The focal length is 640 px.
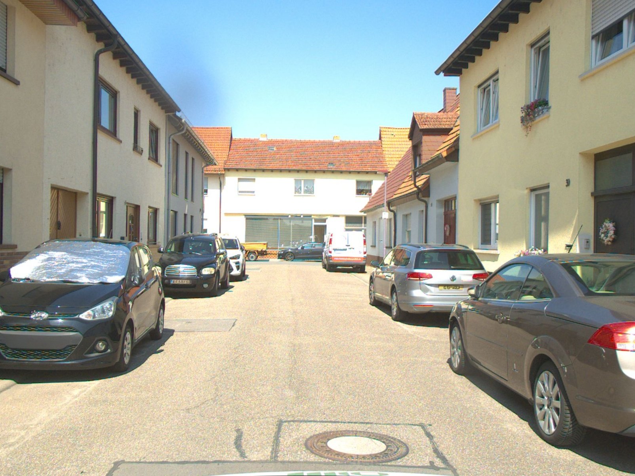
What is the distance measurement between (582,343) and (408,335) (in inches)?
247

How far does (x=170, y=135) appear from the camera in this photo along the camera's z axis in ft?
85.8

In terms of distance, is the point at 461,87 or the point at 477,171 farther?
the point at 461,87

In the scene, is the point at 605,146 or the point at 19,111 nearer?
the point at 605,146

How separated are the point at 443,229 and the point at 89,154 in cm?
1162

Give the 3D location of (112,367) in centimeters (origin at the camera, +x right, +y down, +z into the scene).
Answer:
(-231, 139, 718)

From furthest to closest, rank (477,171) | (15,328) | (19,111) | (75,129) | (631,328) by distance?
(477,171) → (75,129) → (19,111) → (15,328) → (631,328)

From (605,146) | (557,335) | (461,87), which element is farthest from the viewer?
(461,87)

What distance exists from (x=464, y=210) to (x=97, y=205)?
994 cm

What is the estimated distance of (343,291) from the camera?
19.4m

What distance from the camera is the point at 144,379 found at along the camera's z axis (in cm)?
717

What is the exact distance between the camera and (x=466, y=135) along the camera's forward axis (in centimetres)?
1786

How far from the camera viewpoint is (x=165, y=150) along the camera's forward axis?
25.0 metres

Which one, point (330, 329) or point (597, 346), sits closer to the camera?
point (597, 346)

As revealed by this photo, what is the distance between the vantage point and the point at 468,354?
7399 millimetres

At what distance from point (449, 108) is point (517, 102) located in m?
18.7

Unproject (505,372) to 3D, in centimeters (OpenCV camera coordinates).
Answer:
(208, 142, 714)

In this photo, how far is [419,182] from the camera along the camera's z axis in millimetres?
24531

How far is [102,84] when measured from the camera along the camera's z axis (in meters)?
16.8

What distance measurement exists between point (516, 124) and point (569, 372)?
10.1 m

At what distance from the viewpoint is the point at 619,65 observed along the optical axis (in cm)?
978

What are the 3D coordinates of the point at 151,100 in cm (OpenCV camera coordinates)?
(-579, -458, 2216)

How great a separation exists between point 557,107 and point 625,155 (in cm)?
202
